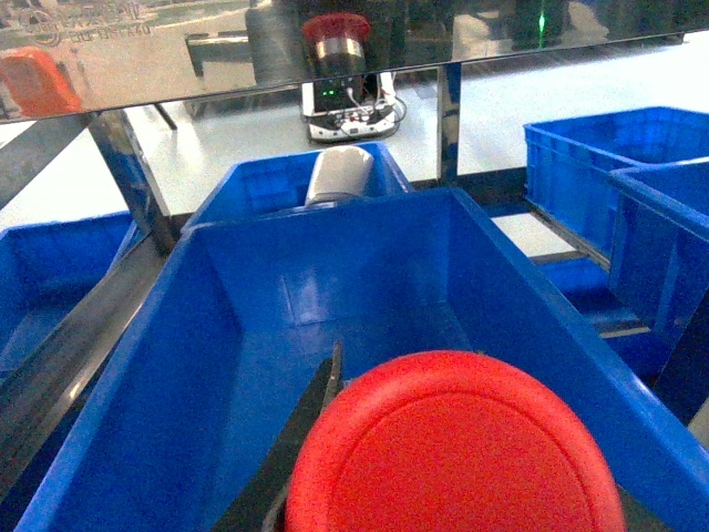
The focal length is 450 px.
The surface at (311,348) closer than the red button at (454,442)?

no

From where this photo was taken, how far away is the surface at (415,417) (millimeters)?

roughly 61 mm

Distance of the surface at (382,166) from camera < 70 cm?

no

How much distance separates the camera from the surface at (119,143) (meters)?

roughly 0.869 m

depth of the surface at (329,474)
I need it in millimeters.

roughly 67 mm

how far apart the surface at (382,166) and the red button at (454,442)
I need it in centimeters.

roughly 83.7 cm

